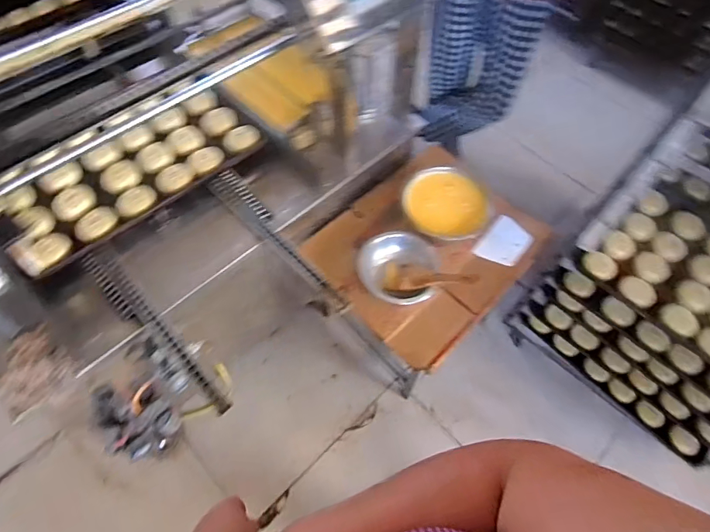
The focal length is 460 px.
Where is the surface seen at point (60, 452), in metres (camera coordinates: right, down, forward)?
(-0.835, 0.524, 1.324)

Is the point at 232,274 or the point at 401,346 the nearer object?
the point at 401,346

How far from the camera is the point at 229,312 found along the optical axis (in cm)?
146.0

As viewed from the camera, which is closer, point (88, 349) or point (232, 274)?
point (88, 349)

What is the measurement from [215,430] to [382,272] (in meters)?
0.744

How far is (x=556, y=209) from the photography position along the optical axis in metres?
1.958

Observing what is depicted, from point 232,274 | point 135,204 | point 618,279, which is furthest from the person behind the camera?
point 232,274

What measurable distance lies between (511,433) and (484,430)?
0.083m

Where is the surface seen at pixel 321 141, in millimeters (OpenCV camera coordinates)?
(-82, -302, 1082)

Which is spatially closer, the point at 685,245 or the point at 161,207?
the point at 161,207

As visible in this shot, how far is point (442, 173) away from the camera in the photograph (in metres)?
1.158

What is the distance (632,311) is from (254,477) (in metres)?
1.119

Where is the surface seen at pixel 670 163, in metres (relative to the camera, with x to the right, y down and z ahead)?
(0.587, -0.194, 0.842)

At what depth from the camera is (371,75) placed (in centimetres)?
111.6

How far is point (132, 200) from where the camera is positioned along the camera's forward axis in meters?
0.986

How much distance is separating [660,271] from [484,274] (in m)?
0.424

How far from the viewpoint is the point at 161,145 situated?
1073 mm

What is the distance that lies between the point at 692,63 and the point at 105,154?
2.342 metres

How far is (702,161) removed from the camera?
4.051 feet

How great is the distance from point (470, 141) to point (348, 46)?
1.476 m

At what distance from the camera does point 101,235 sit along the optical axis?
0.945m

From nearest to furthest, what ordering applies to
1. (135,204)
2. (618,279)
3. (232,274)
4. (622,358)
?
(135,204) → (618,279) → (622,358) → (232,274)

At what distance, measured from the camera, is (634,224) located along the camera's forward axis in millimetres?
1170
